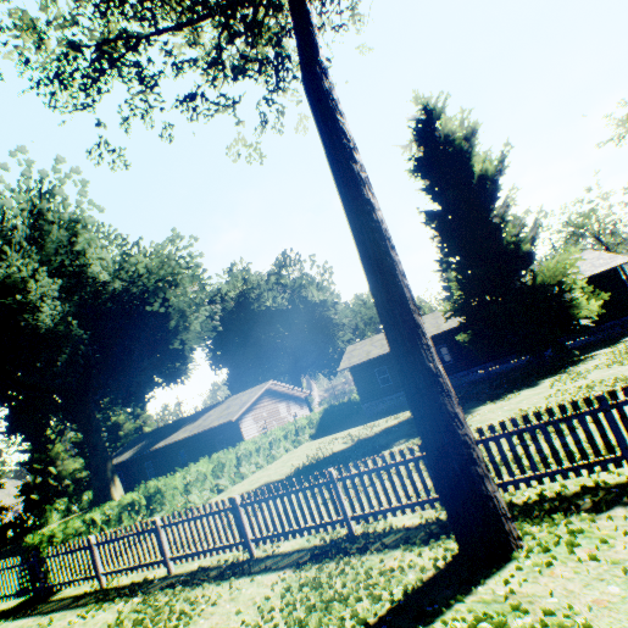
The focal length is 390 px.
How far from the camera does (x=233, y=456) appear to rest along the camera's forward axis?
20.8m

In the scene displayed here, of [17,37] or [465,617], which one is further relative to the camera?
[17,37]

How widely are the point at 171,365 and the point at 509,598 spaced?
1185 inches

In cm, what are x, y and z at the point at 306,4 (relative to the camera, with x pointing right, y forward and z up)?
(-16, 719, 533)

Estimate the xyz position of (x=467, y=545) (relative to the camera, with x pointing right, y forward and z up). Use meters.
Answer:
(2.12, 5.33, -3.24)

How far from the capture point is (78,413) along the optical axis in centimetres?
2955

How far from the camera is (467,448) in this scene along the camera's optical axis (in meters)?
5.51

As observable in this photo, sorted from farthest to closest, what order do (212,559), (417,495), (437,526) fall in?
(212,559), (417,495), (437,526)

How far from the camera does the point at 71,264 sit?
26089 millimetres

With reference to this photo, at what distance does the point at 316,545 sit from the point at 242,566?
70.5 inches

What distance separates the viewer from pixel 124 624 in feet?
22.6

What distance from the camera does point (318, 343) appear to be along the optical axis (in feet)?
168

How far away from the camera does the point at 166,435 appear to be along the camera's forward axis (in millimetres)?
35425

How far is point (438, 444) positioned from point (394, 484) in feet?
8.41

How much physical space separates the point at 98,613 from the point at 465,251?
26.3 m

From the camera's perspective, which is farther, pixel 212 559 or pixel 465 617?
pixel 212 559

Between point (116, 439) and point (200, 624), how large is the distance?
52.7 m

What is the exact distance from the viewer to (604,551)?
15.4 feet

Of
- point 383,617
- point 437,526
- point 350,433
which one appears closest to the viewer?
point 383,617

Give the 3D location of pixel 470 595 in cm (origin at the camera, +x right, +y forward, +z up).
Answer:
(190, 464, -345)

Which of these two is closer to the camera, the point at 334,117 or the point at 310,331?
the point at 334,117

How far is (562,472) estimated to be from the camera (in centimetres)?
671

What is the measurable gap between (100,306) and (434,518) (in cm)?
2761
